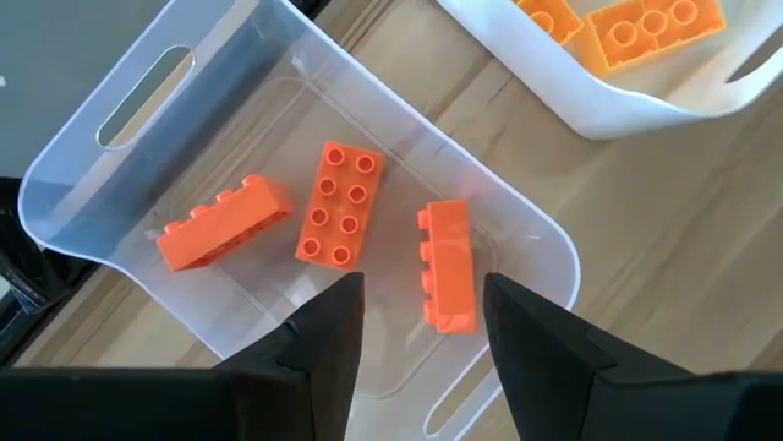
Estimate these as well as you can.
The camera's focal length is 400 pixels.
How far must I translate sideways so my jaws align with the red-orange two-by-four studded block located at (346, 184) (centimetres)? left: 3.5 cm
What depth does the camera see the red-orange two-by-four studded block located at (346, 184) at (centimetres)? about 20.4 cm
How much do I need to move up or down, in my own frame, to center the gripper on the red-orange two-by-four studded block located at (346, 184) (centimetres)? up: 0.5 cm
